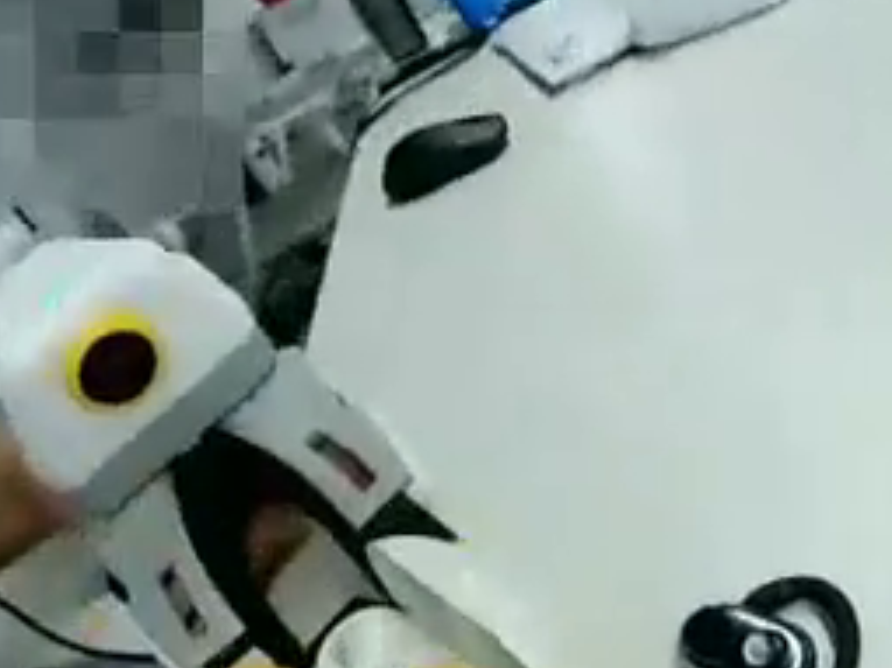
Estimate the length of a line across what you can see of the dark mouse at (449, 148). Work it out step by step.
Real size ≈ 9.4 cm
Edge pixels: (384, 181), (506, 120)
Apparent size = √((506 − 384)² + (181 − 120)²) = 136 px
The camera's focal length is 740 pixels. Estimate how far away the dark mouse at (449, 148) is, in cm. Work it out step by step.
Depth = focal length × real size ÷ apparent size = 740 × 9.4 ÷ 136 = 51.1 cm
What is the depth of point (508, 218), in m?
0.40
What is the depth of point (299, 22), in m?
2.08
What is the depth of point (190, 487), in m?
0.21
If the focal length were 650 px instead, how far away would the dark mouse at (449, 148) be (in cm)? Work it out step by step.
Depth = focal length × real size ÷ apparent size = 650 × 9.4 ÷ 136 = 44.9 cm
